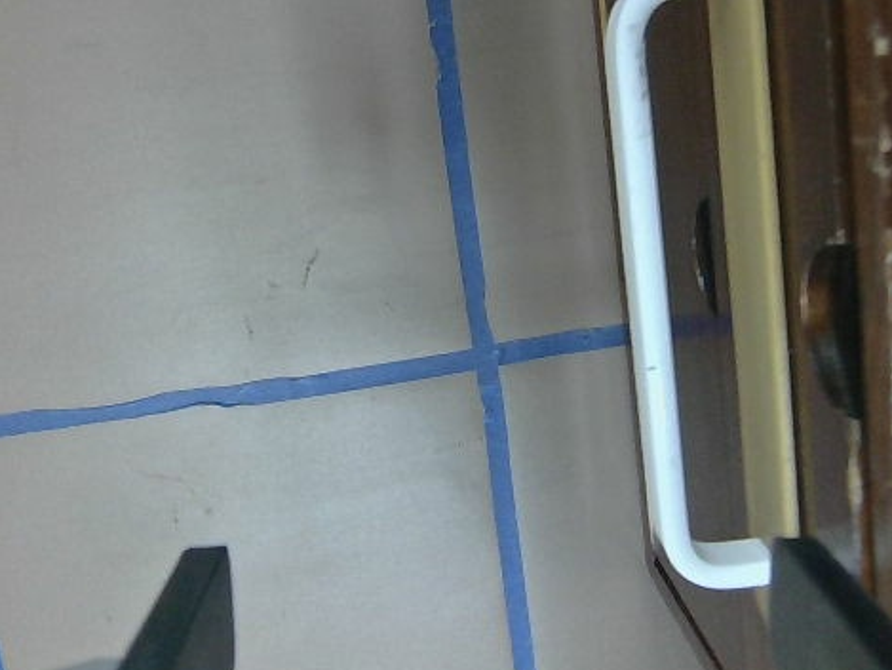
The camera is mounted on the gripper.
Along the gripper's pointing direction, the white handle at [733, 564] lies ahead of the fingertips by 7.3 cm.
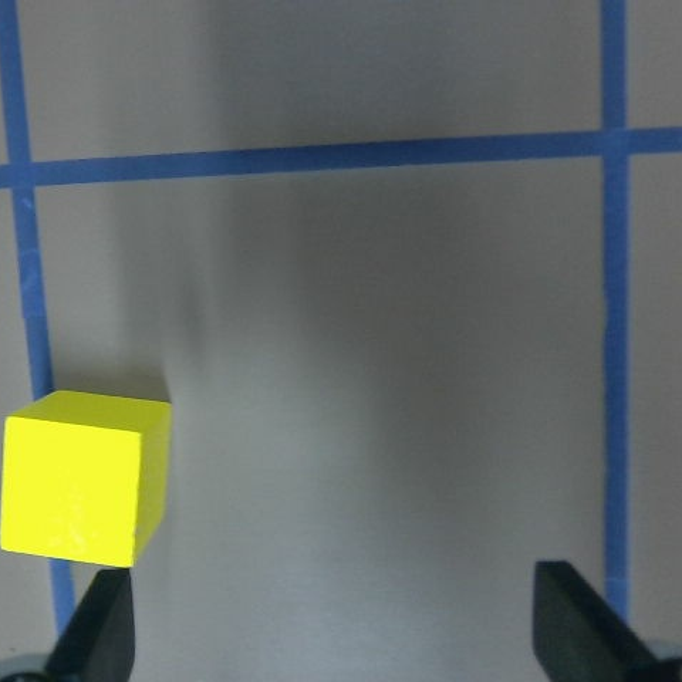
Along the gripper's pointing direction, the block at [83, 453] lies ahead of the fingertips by 7.6 cm.
